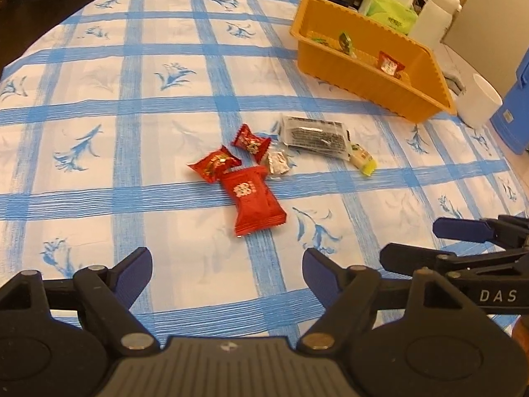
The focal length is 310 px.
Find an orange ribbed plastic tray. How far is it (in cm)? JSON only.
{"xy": [419, 95], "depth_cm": 35.5}
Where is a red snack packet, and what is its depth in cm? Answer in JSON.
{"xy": [260, 211], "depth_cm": 26.4}
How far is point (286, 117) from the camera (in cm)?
34.2
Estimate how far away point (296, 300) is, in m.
0.244
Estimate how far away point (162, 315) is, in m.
0.220
